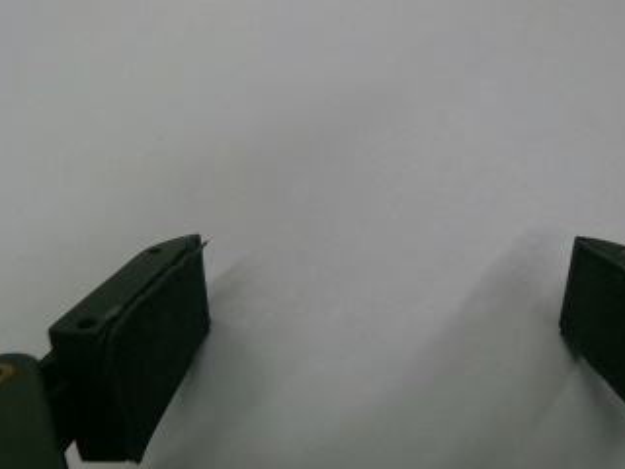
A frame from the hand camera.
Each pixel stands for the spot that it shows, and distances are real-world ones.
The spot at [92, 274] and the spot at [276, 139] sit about 2.3 inches from each other.
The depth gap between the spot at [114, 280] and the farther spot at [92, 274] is 1.4 inches.
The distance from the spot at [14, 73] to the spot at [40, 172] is 1.8 inches.
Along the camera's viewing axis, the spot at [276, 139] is 4.9 inches out.
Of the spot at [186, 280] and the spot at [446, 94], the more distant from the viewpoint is the spot at [446, 94].
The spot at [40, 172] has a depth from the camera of 4.9 inches.
